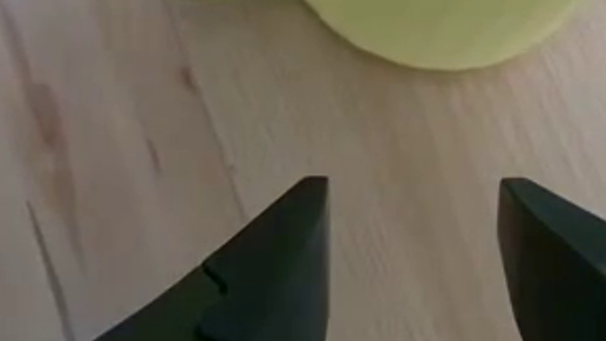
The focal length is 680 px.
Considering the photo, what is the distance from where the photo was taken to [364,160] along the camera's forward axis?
169 millimetres

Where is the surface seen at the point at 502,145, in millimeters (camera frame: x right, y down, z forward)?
(52, -6, 172)

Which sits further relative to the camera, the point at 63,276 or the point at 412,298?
the point at 63,276

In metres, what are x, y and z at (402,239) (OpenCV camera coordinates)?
(0.024, 0.016, 0.165)

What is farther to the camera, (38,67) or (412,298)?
(38,67)

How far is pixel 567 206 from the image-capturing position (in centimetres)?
9.4

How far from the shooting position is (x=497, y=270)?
0.164 meters

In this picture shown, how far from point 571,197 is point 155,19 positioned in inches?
8.98

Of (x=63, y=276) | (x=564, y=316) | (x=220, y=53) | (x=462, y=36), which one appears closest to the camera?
(x=564, y=316)

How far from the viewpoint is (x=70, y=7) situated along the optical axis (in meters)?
0.330

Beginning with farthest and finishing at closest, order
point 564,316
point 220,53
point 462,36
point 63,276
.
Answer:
1. point 63,276
2. point 220,53
3. point 462,36
4. point 564,316

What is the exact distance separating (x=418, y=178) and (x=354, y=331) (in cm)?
3.9

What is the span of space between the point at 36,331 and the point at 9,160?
0.243 ft

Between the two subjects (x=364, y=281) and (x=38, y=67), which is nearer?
(x=364, y=281)

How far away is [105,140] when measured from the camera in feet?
1.036

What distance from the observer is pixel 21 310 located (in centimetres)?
29.7

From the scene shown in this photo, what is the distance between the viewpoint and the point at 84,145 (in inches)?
12.38

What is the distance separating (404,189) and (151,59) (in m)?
0.194

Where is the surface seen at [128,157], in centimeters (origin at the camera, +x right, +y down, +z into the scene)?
(-7.7, -0.7, 31.5)

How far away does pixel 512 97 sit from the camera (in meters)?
0.176

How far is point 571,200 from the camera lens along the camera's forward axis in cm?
17.0

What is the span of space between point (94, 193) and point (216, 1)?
0.159m
